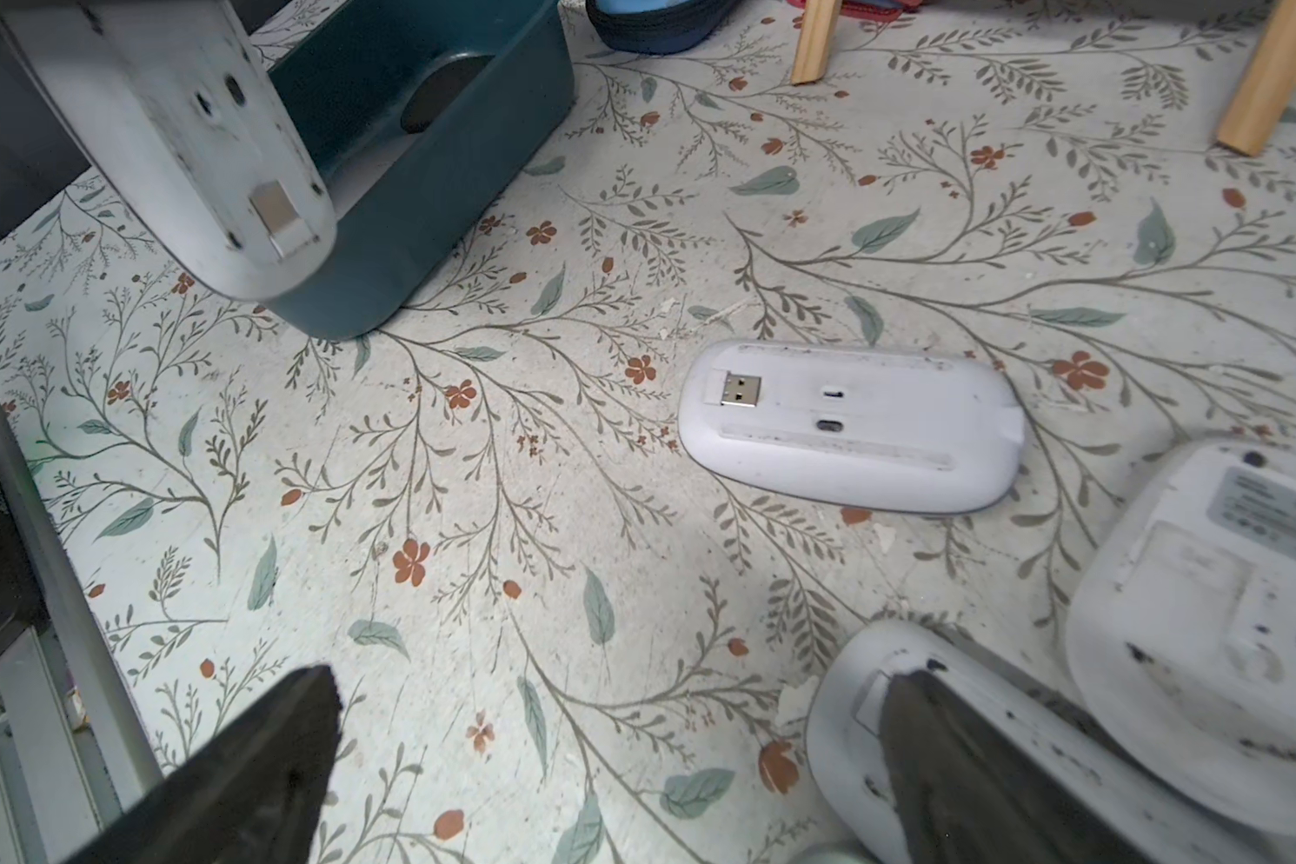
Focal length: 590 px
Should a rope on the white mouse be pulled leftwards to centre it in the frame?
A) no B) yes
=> B) yes
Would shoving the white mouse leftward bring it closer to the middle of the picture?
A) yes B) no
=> A) yes
